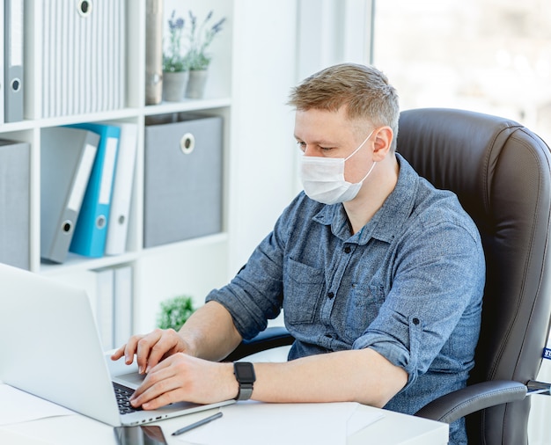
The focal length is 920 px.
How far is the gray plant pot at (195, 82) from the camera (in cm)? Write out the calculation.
Endpoints: (199, 69), (194, 99)
Actual size ~ 8.7 cm
Apparent size = sqrt((199 - 194)**2 + (99 - 69)**2) = 30 px
Depth = focal length * actual size / apparent size = 920 * 8.7 / 30 = 266.8 cm
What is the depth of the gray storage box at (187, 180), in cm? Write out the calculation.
Endpoints: (179, 114), (179, 241)
Actual size ~ 37.1 cm
Apparent size = 241 - 114 = 127 px
Depth = focal length * actual size / apparent size = 920 * 37.1 / 127 = 268.8 cm
